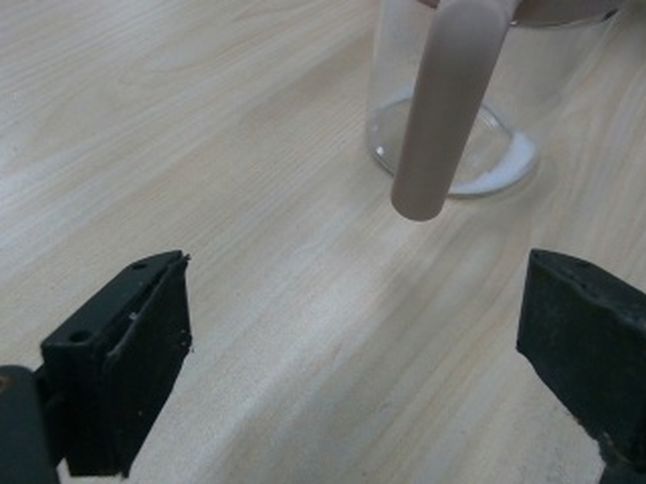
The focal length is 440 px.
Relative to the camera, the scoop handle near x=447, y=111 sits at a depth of 120 mm.
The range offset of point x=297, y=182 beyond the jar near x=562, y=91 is 32 mm.
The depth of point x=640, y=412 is 66 mm.
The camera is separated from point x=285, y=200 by 185 mm.
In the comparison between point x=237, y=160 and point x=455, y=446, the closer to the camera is point x=455, y=446.
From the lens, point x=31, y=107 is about 216 mm away.
